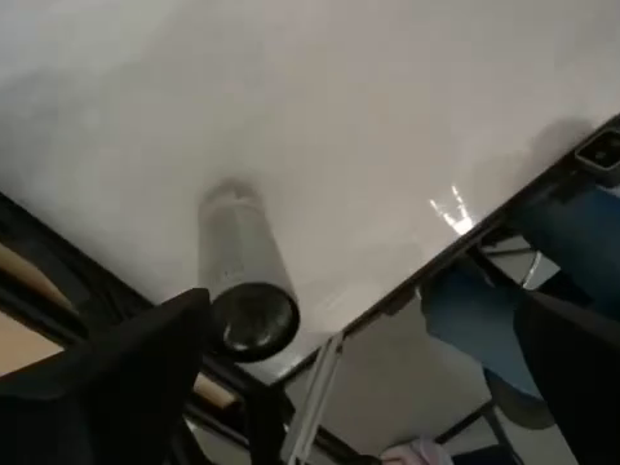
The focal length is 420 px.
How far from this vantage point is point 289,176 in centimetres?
36.8

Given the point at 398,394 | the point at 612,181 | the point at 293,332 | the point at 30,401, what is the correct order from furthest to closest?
the point at 398,394 > the point at 612,181 > the point at 293,332 > the point at 30,401

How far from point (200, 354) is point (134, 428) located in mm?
30

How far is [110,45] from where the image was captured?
290 mm

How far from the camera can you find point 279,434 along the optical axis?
42.7cm

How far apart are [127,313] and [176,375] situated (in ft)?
0.997

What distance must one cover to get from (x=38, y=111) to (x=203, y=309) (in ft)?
0.909

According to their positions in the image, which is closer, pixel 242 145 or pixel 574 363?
pixel 574 363

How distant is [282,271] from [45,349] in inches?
10.70

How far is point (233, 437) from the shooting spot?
17.77 inches

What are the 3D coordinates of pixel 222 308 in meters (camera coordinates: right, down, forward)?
(-0.048, 0.041, 0.229)

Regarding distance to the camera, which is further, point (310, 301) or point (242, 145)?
point (310, 301)

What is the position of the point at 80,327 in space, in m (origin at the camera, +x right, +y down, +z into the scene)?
(-0.205, 0.085, 0.371)

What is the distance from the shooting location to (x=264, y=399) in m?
0.460

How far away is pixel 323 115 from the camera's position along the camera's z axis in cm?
35.1

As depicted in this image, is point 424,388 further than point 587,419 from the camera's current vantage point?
Yes

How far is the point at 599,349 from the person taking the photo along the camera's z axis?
0.247ft

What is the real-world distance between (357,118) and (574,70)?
21.8 centimetres

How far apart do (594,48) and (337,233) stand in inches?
11.59

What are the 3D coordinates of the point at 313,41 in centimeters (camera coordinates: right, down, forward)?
(0.2, -14.7, 32.2)

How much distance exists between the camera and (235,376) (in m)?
0.445

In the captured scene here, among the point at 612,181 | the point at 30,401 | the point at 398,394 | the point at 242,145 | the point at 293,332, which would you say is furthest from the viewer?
the point at 398,394

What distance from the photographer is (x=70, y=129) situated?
30.7 cm
